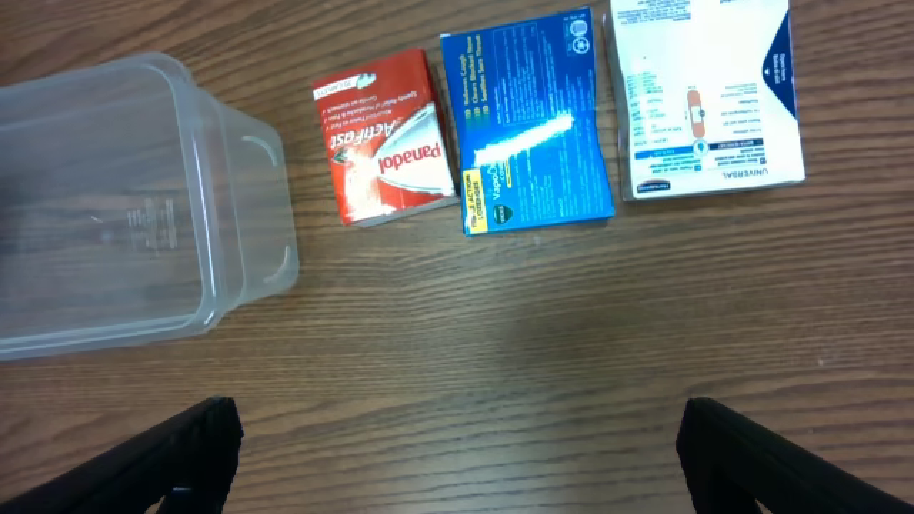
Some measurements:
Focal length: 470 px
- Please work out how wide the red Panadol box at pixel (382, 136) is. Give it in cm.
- ~7.1 cm.
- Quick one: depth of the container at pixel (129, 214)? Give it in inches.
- ~13.2 in.
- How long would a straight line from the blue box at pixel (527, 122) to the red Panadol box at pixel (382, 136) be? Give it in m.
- ~0.083 m.
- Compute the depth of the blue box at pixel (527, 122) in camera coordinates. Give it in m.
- ~0.247 m.
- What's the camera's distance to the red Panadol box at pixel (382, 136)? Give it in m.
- ~0.265 m.
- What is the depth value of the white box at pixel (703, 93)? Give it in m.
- ~0.224 m.
